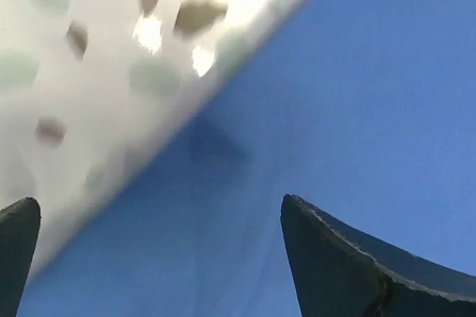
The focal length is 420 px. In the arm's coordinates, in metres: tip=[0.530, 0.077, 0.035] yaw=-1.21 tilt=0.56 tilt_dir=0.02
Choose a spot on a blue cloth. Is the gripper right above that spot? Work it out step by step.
Blue cloth: at (374, 111)
Spot straight below the gripper: (153, 183)
Error right in the image ≈ 0.093 m
Error up in the image ≈ 0.027 m
Image right, in the arm's axes = (cos(yaw), sin(yaw)) = (cos(-1.21), sin(-1.21)) = (0.353, -0.936)
Image up, in the arm's axes = (-sin(yaw), cos(yaw)) = (0.936, 0.353)
Move = error right × image right + error up × image up = 0.093 × (0.353, -0.936) + 0.027 × (0.936, 0.353) = (0.058, -0.078) m
Goal = tip + move = (0.530, 0.077) + (0.058, -0.078) = (0.588, -0.001) m
Length of the move = √(0.058² + (-0.078)²) = 0.097 m
Lined up (within 0.02 m)? 0.097 ≥ 0.02, so no
